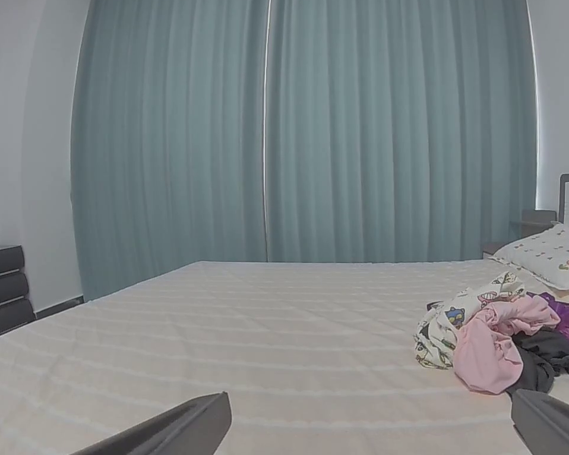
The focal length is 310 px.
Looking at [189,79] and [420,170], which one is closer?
[420,170]

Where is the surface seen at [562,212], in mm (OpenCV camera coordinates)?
(1380, -98, 1147)

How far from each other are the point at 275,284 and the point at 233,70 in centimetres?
146.2

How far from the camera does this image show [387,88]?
5.489 ft

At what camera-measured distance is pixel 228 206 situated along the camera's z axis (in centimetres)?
200.1

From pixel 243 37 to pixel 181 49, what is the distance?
18.19 inches

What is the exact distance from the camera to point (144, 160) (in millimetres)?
2155

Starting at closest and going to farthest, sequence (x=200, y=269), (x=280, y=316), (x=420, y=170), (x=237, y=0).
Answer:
(x=280, y=316) < (x=200, y=269) < (x=420, y=170) < (x=237, y=0)

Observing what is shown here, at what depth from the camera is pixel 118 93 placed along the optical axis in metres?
2.17

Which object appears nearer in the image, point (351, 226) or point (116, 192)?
point (351, 226)

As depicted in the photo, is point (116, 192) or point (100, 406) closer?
point (100, 406)

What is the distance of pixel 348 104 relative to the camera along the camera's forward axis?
1.74m

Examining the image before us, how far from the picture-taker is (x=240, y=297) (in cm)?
99.3

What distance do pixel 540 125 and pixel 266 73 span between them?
1718 mm

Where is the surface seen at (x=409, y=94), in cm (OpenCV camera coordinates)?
(70.0, -80.1, 164.2)

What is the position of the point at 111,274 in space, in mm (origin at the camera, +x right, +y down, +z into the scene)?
(-1379, 346, 2361)

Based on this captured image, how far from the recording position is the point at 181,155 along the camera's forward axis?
206.7 cm

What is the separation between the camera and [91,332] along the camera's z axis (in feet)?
2.42

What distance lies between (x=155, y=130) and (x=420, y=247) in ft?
6.30

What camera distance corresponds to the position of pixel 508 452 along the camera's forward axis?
0.24 m

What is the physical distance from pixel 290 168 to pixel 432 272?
3.462 ft

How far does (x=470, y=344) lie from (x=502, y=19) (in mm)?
2117

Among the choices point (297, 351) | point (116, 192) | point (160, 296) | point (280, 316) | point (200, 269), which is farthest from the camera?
point (116, 192)
